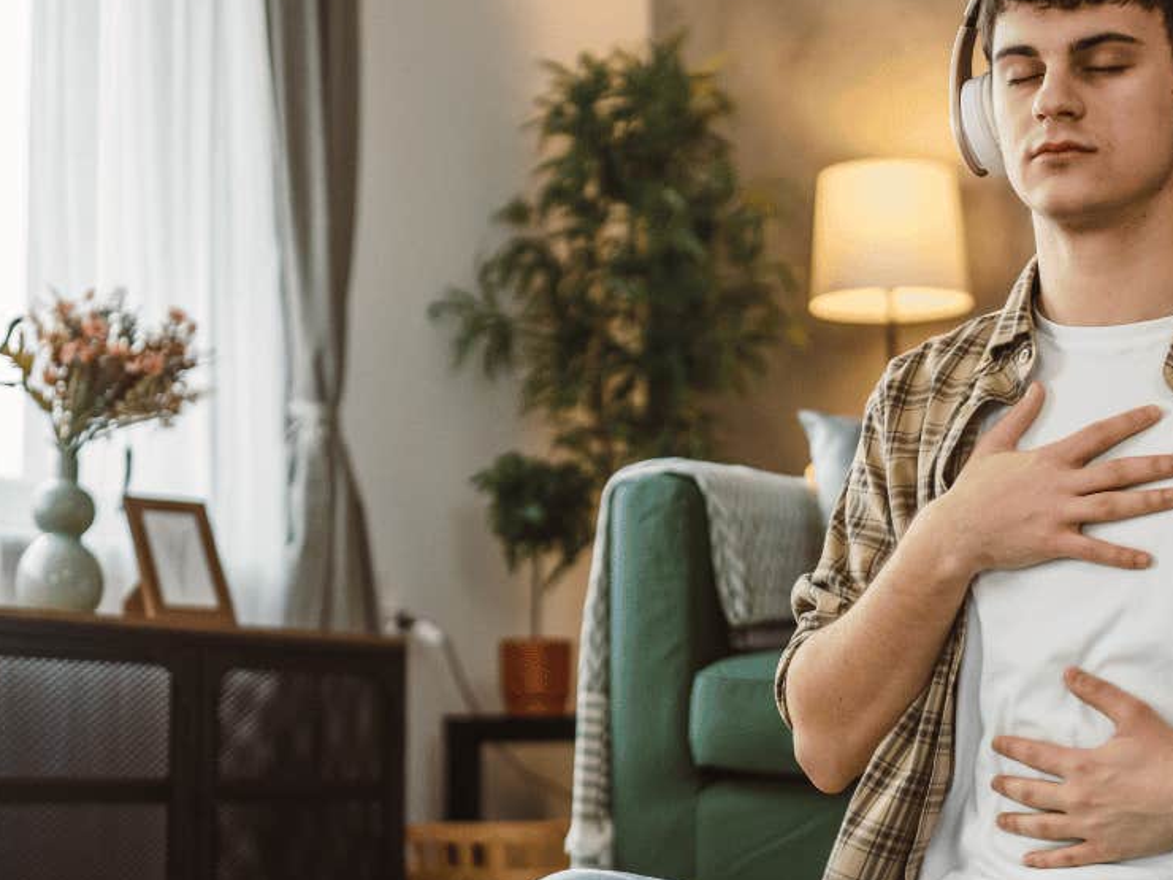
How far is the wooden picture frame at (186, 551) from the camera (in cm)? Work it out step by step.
Edges: (179, 499), (179, 620)
Actual size ≈ 18.8 cm
Size in pixels = 620 - 499 = 121 px
Focal length ≈ 2450 px
Depth = focal length · actual size / size in pixels = 2450 · 18.8 / 121 = 380.7 cm
